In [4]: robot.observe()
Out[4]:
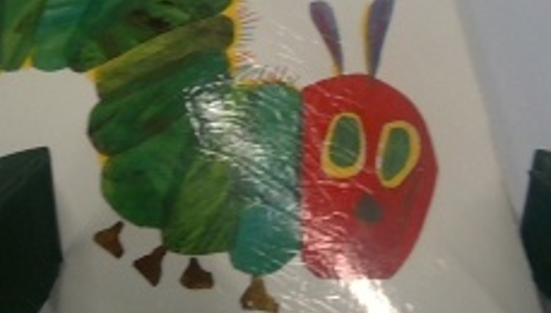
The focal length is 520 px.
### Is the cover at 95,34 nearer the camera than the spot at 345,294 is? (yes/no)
No

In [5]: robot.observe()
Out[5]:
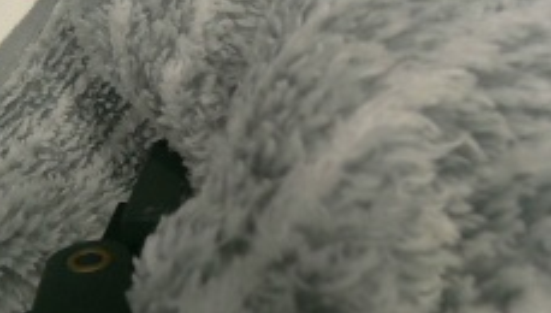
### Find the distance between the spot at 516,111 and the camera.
Roughly 0.063 meters

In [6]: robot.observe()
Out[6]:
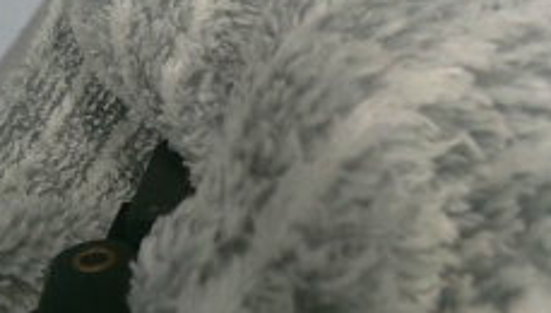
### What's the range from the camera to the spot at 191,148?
Roughly 0.097 meters

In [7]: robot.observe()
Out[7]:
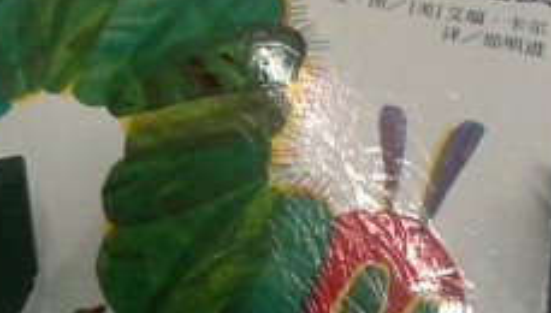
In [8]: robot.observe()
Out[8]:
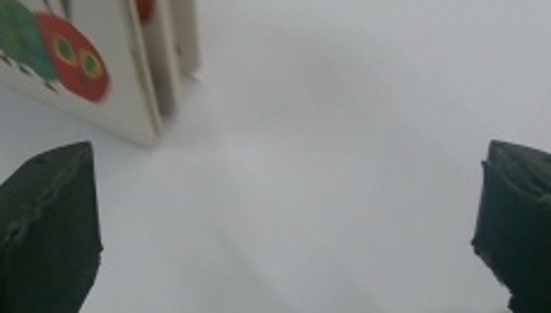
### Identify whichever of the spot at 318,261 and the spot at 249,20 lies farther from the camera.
The spot at 249,20

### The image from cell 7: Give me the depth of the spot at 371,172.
Roughly 0.101 meters

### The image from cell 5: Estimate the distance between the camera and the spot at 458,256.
Roughly 0.059 meters

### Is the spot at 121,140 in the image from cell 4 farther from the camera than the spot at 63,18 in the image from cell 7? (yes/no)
No

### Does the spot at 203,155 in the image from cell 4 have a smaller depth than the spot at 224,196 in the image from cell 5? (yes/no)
No

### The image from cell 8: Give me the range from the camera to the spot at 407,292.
Roughly 0.179 meters

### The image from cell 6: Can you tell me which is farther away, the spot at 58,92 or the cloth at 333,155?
The spot at 58,92

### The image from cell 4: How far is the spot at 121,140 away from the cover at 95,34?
Roughly 0.029 meters

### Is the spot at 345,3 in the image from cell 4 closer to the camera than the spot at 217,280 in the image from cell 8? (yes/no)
Yes

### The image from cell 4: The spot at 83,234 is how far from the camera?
Roughly 0.090 meters

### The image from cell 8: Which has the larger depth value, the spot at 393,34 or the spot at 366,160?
The spot at 393,34

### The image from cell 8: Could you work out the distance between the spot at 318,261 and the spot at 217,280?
Roughly 0.035 meters

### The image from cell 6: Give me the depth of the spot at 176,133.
Roughly 0.099 meters

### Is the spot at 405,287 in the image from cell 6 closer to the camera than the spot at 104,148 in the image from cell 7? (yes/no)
Yes

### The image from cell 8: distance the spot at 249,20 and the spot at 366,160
Roughly 0.087 meters

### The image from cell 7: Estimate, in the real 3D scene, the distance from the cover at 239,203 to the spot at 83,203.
Roughly 0.032 meters

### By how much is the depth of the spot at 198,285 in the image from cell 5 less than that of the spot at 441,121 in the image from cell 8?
0.153 meters

